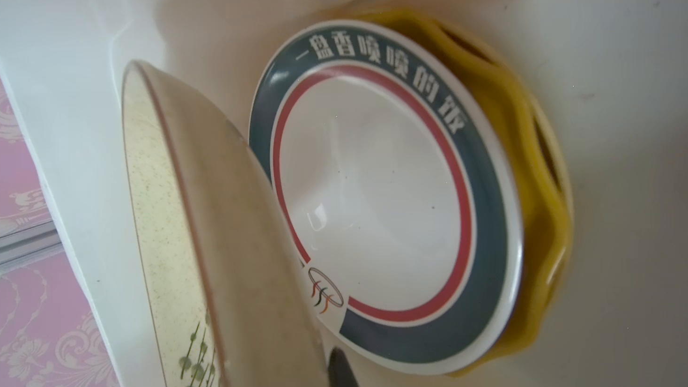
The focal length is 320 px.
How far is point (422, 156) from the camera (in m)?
0.14
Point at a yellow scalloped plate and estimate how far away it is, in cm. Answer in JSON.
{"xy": [514, 113], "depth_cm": 11.6}
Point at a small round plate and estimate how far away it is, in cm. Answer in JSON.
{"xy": [424, 166], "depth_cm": 13.9}
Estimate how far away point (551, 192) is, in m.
0.12
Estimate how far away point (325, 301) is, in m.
0.22
